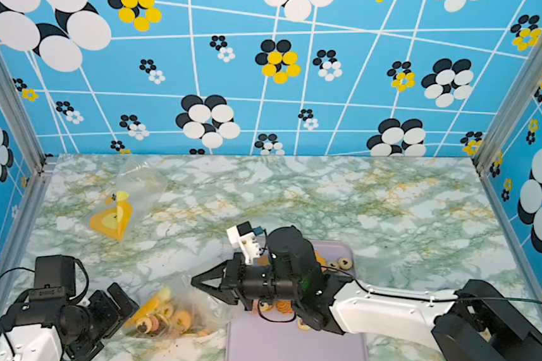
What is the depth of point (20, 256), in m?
1.065
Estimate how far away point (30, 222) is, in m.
1.131
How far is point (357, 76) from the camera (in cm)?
108.5
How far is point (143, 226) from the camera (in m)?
1.101
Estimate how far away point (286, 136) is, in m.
1.221
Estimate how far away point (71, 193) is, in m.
1.164
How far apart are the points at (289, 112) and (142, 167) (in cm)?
38.9
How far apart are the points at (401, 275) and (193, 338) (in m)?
0.470
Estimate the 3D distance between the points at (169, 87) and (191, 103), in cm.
6.9
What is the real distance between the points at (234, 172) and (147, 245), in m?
0.304
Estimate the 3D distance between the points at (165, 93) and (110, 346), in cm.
57.3
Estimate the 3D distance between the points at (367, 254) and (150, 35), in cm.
67.9
